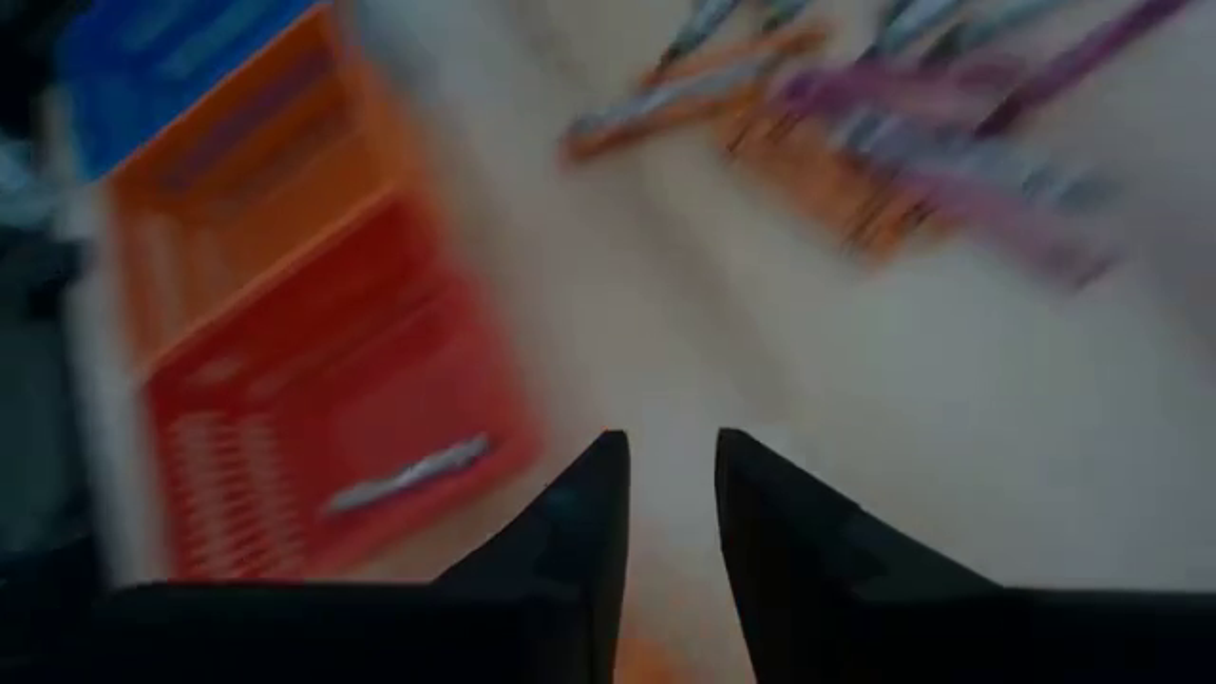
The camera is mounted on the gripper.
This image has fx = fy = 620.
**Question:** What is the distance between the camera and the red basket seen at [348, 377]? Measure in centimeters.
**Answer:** I'd say 29.0cm.

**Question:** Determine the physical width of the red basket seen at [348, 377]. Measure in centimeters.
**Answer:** I'd estimate 14.6cm.

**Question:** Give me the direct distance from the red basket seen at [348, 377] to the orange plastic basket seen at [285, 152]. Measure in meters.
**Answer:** About 0.129m.

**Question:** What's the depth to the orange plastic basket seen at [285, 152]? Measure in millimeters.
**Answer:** I'd say 322mm.

